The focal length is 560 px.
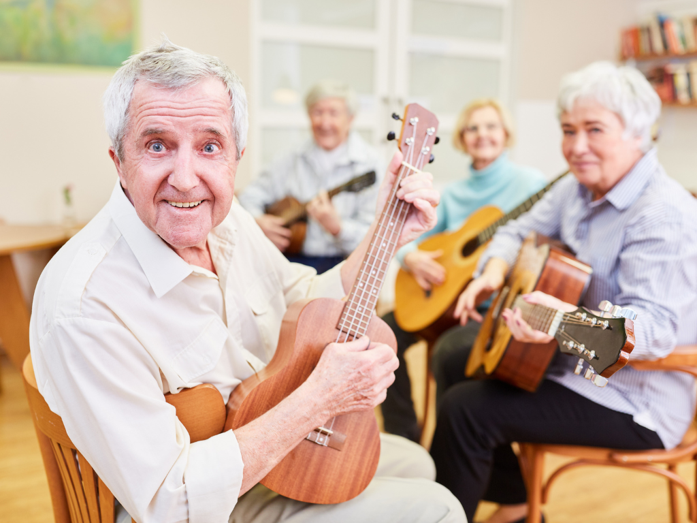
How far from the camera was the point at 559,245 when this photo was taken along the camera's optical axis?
165 centimetres

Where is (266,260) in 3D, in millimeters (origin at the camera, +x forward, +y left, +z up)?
(1299, 190, 2)

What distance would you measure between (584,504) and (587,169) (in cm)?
120

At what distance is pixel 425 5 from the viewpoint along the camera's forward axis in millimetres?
4168

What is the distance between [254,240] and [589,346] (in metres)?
0.74

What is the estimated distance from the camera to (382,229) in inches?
46.3

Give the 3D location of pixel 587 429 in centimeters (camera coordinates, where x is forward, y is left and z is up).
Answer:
(139, -59, -41)

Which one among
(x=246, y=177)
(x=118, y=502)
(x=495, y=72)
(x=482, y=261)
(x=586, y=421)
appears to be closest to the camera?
(x=118, y=502)

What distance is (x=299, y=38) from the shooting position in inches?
152

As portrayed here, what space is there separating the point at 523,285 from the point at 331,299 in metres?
0.71

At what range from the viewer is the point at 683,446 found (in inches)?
56.1

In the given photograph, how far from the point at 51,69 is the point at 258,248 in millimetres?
2616

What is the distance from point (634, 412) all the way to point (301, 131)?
308cm

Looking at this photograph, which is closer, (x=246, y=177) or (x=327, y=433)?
(x=327, y=433)

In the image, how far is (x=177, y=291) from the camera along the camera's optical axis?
0.99m

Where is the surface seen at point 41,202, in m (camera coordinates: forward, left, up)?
(3.29, 1.80, 0.34)

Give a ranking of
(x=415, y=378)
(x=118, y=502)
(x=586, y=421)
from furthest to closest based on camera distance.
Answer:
(x=415, y=378) > (x=586, y=421) > (x=118, y=502)

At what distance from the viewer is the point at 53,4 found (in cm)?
312

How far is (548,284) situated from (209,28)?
2.90 meters

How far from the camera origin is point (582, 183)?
1.58 m

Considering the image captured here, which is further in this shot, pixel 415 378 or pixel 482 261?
pixel 415 378

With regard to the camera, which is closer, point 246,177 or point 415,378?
point 415,378

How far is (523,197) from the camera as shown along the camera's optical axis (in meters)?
2.42
